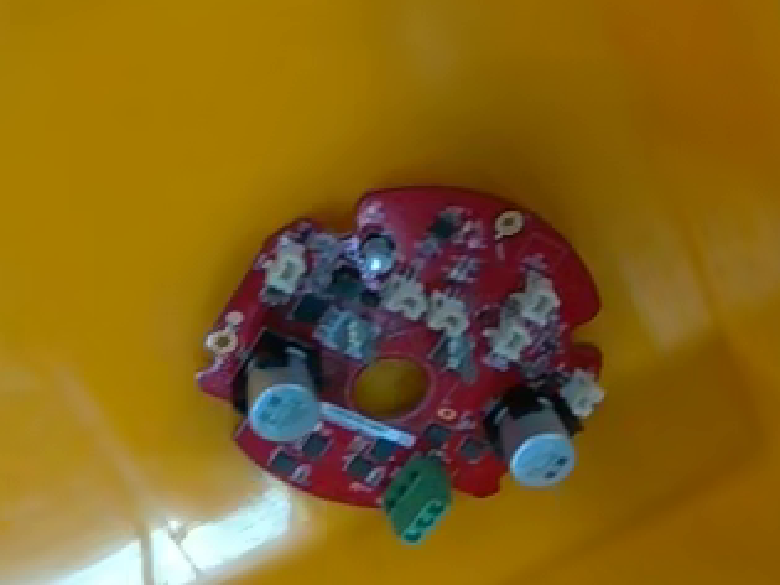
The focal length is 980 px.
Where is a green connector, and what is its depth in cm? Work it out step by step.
Pixel: (417, 497)
Edges: (395, 527), (442, 467)
Apparent size = √((442 - 395)² + (527 - 467)²) = 76 px
Physical size ≈ 1.9 cm
Distance from the camera = focal length × physical size / apparent size = 980 × 1.9 / 76 = 24.5 cm
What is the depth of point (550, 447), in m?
0.222
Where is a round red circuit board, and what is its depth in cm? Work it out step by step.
Pixel: (479, 298)
Edges: (212, 362), (572, 330)
Apparent size = √((572 - 212)² + (362 - 330)²) = 361 px
Physical size ≈ 8.4 cm
Distance from the camera = focal length × physical size / apparent size = 980 × 8.4 / 361 = 22.8 cm
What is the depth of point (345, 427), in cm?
23.6
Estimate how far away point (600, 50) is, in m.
0.221
